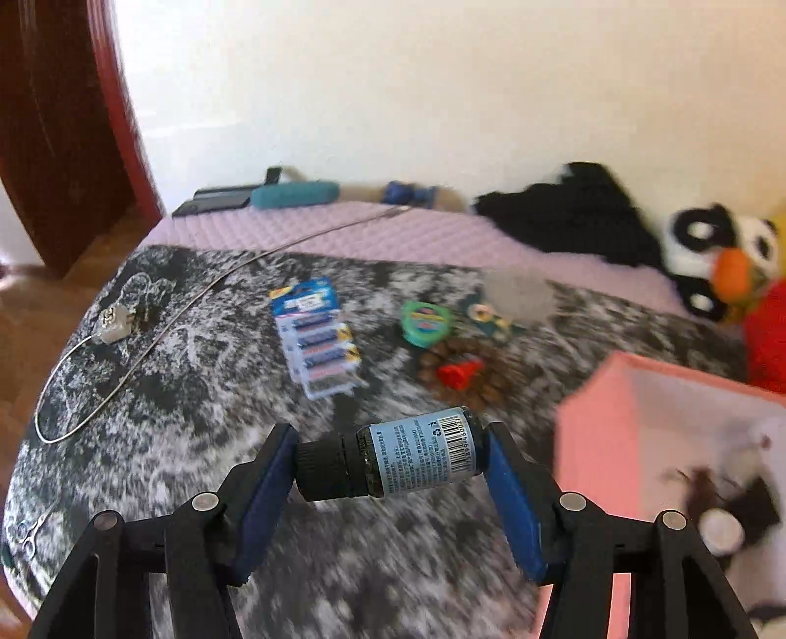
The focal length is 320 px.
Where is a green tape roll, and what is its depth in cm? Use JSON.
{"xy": [425, 322], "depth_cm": 41.4}
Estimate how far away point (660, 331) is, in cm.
44.7
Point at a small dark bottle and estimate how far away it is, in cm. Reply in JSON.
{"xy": [393, 457], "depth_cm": 9.7}
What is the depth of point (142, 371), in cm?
36.5
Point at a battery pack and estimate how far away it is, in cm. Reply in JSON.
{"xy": [317, 337], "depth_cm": 41.3}
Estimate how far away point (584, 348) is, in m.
0.42
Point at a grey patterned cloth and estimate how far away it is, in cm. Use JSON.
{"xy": [197, 393], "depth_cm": 35.4}
